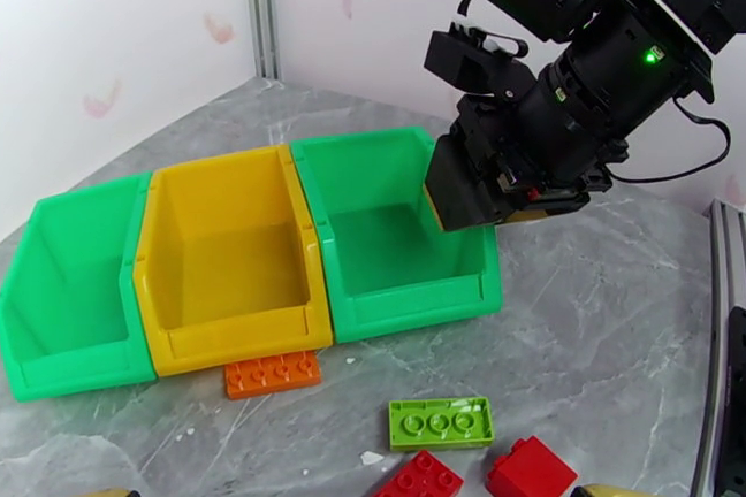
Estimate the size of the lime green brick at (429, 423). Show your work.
Physical size ≈ 6.5 cm
Edges: (388, 426), (492, 421)
Size in the image = sqrt((492 - 388)^2 + (426 - 421)^2) = 104 px
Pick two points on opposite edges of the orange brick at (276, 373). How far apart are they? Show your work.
Physical size ≈ 6.6 cm
Edges: (223, 383), (318, 366)
Size in the image = sqrt((318 - 223)^2 + (383 - 366)^2) = 97 px
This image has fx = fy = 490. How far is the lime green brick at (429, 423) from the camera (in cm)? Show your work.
Distance from the camera = focal length * physical size / size in the image = 490 * 6.5 / 104 = 30.6 cm
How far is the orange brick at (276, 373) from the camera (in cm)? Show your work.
Distance from the camera = focal length * physical size / size in the image = 490 * 6.6 / 97 = 33.3 cm
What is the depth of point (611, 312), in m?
0.356
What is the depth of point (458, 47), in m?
0.278
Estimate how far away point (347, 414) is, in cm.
30.5
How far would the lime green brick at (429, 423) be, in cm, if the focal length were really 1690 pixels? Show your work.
Distance from the camera = focal length * physical size / size in the image = 1690 * 6.5 / 104 = 105.6 cm
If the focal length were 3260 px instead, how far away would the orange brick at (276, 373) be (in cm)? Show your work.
Distance from the camera = focal length * physical size / size in the image = 3260 * 6.6 / 97 = 221.8 cm
